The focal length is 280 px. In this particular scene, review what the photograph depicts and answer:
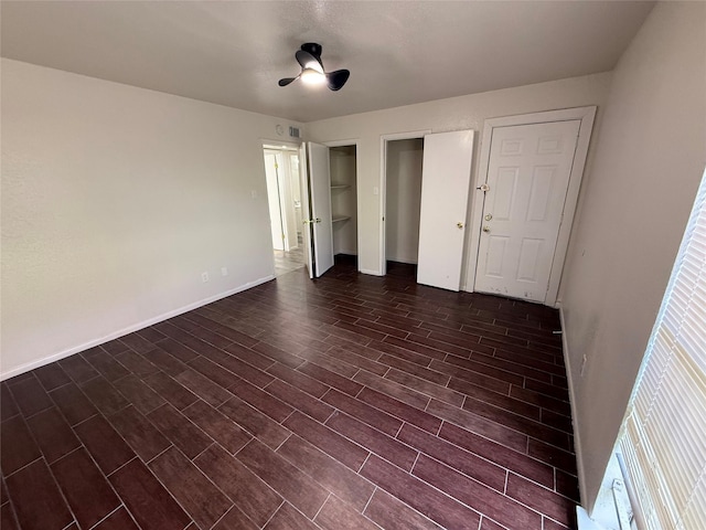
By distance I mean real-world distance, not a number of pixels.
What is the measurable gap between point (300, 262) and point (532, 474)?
453 cm

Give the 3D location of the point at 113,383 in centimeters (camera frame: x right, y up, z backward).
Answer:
(-185, -92, -213)

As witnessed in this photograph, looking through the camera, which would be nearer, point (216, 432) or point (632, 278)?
point (632, 278)

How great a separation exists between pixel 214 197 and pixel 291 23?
7.50 ft

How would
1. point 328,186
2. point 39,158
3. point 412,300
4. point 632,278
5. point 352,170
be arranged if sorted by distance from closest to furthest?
1. point 632,278
2. point 39,158
3. point 412,300
4. point 328,186
5. point 352,170

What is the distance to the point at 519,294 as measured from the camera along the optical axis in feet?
11.2

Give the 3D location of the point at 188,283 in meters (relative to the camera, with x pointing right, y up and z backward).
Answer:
(-1.99, -0.22, -3.33)

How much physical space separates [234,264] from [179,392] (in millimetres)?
2063

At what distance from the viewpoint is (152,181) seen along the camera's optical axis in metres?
2.87

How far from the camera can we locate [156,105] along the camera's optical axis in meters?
2.79

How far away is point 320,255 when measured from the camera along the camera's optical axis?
4469 millimetres

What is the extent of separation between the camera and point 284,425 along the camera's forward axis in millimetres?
1724

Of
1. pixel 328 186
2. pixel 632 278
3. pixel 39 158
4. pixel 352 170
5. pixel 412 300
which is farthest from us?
pixel 352 170

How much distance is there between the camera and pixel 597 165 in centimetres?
252

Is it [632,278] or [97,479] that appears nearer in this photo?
[632,278]

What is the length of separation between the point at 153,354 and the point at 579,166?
4.50 m

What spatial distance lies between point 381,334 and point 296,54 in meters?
2.39

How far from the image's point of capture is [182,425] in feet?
5.70

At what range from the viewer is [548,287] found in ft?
10.5

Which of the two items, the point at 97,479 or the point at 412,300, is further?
the point at 412,300

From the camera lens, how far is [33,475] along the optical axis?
146cm

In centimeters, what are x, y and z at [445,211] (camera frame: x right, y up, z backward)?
(121, 70, -361)

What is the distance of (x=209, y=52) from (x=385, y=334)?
2743 millimetres
